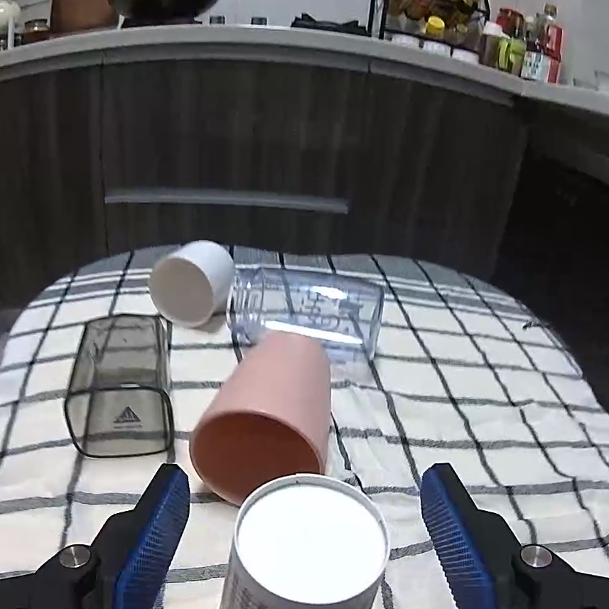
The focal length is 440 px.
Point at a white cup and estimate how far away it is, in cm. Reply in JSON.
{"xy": [191, 283], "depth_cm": 36.8}
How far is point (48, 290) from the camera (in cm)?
41.9
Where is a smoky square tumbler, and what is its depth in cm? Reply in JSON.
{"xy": [120, 386], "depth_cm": 29.9}
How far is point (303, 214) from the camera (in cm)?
99.8
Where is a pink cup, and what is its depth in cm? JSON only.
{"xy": [264, 421], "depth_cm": 21.7}
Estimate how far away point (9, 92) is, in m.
0.72
